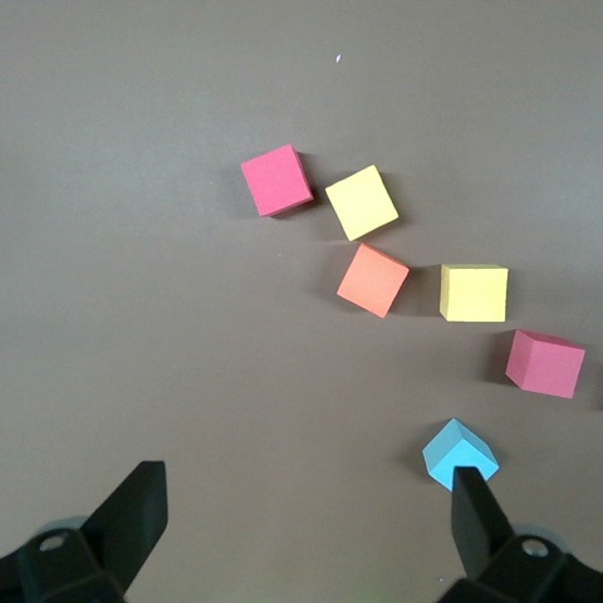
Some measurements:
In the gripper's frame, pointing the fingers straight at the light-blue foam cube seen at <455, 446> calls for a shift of 14.5 centimetres to the right and 13.7 centimetres down.
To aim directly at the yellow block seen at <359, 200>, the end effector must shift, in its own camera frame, up.
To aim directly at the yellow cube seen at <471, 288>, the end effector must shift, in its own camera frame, up.
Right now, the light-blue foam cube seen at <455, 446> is 44.5 centimetres from the gripper tips.
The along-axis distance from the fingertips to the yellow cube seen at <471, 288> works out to 38.1 centimetres.
